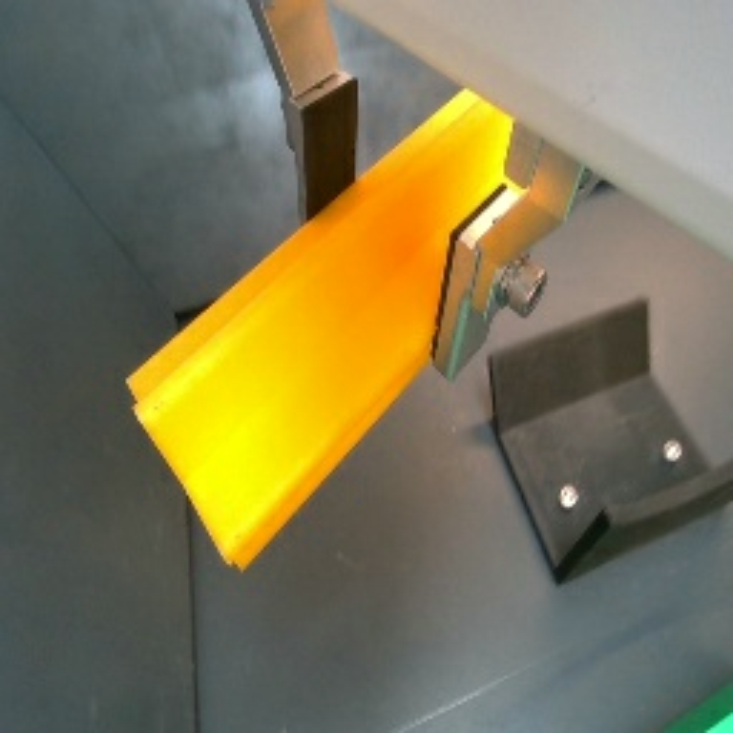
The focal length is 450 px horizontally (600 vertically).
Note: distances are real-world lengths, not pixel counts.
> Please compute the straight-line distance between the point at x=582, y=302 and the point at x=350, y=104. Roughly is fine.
It comes to 0.27m.
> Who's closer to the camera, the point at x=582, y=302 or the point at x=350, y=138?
The point at x=350, y=138, it seems.
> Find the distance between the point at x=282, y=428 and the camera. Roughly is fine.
The depth is 0.13m.
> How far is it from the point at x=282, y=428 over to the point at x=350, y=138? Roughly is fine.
I get 0.08m.
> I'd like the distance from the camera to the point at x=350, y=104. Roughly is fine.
Maybe 0.15m.
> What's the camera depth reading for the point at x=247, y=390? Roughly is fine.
0.12m or so.
